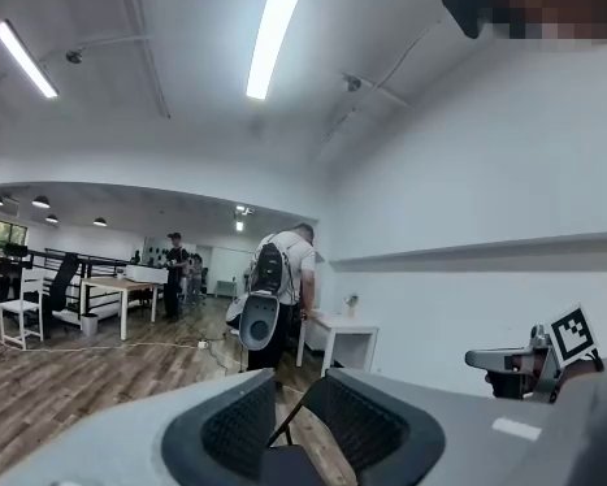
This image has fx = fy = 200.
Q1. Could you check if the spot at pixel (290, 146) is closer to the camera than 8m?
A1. yes

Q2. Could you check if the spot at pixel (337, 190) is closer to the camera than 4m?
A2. yes

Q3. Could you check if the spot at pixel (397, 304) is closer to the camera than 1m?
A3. no

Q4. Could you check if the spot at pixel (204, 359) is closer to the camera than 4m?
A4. yes

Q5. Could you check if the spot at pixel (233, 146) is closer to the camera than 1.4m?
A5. no

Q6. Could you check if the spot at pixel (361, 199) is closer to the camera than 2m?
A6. no

